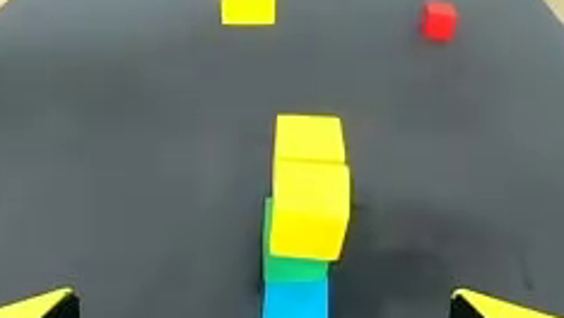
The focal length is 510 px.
Input: A robot computes the horizontal offset from the red cube located at 442,15 to the small solid green cube located at 275,268 in image pixels, with x increasing rightward. Is that offset positive or negative?
(A) negative
(B) positive
Output: (A)
Input: Which of the small solid green cube located at 275,268 or the red cube located at 442,15 does not have the other one to its left, from the camera's view?
(A) the small solid green cube
(B) the red cube
Output: (A)
Input: Which wording, farther from or closer to, turns 'the yellow cube located at 312,191 is ___ the lens than the red cube located at 442,15' into a correct statement?
(A) closer to
(B) farther from
Output: (A)
